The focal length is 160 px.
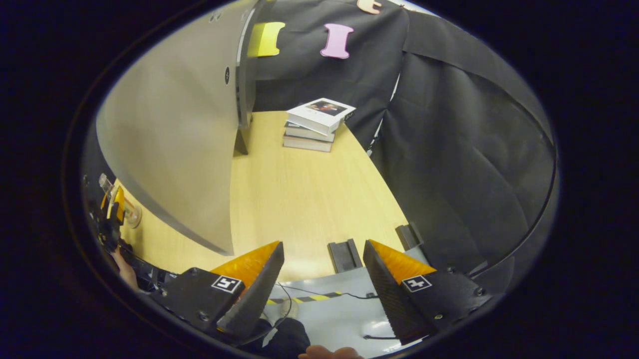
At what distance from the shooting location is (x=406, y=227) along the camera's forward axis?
340 mm

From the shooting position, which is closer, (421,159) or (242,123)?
(242,123)

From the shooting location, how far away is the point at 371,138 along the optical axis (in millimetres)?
1124

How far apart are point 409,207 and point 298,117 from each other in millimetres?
995

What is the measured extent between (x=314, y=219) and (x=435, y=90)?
945mm

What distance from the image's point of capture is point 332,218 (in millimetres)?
392

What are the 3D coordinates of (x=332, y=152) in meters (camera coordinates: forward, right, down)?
(0.544, 0.040, -0.123)

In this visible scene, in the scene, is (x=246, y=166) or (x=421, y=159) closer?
(x=246, y=166)

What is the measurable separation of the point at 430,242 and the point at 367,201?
897 mm

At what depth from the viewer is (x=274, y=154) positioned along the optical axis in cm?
51.4

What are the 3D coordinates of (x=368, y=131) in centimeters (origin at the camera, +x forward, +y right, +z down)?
(105.8, 34.4, -42.5)

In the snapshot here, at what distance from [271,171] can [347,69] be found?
78.1cm

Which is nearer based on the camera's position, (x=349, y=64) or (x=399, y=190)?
(x=349, y=64)

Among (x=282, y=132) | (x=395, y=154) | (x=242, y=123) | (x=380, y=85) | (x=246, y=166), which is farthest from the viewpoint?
(x=395, y=154)

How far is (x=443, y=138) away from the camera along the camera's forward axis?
2.105ft

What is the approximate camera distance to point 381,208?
419 millimetres

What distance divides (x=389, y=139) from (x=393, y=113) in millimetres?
213

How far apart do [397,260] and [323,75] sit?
951 mm

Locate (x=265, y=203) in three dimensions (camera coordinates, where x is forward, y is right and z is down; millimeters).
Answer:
(401, -146, 60)

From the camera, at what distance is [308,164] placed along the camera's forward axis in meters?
0.502

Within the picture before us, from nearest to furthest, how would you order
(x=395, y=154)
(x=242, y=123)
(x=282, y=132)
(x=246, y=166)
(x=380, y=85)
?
(x=242, y=123)
(x=246, y=166)
(x=282, y=132)
(x=380, y=85)
(x=395, y=154)

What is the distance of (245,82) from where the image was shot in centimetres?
28.0

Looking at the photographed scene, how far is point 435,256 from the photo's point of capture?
2.749 feet
